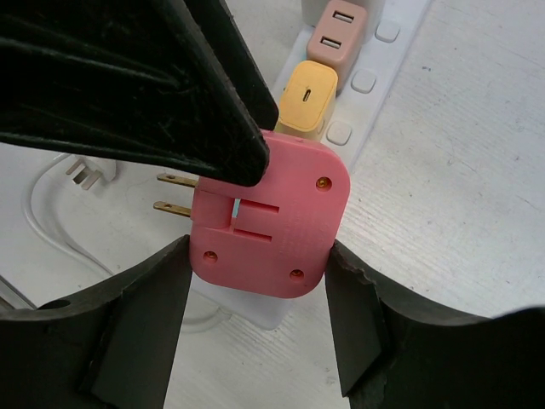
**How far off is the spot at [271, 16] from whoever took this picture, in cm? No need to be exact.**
~28 cm

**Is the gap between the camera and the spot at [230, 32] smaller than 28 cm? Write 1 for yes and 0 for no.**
1

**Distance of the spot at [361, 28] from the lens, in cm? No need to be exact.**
~20 cm

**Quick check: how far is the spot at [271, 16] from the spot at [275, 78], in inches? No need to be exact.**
~2 in

